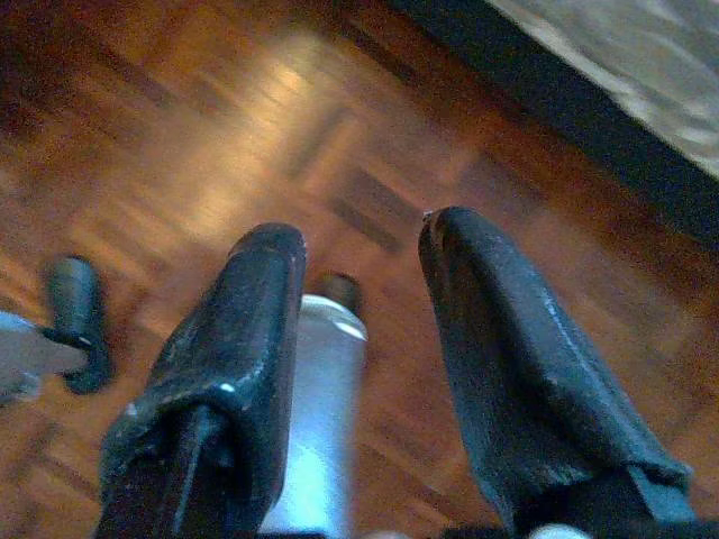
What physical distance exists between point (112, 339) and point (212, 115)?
0.368 metres

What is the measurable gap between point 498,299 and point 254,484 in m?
0.043

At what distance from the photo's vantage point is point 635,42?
421mm

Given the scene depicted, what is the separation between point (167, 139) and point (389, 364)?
0.460 metres

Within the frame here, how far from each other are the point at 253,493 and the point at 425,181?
0.622 metres

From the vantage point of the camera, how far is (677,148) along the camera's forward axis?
52.0 cm

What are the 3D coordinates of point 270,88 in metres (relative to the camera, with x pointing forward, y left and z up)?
(0.634, 0.122, 0.251)

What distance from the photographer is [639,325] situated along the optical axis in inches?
27.78

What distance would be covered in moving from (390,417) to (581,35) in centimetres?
55.7

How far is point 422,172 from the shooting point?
0.654 meters

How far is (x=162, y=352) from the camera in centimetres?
6.1

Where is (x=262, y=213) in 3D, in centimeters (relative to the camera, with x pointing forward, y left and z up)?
(66.3, 13.8, 7.7)

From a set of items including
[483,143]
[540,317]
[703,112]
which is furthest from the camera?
[483,143]

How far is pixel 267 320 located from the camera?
0.062m

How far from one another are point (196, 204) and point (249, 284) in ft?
2.085

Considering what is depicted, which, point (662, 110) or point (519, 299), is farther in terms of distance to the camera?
point (662, 110)

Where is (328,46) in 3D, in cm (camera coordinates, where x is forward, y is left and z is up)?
(62.5, 3.9, 30.5)

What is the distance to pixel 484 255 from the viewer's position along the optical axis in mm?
72

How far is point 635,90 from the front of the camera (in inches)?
18.96

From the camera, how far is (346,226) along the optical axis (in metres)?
0.666

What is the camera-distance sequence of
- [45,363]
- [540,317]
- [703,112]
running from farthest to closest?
[45,363], [703,112], [540,317]

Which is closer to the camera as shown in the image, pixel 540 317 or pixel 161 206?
pixel 540 317
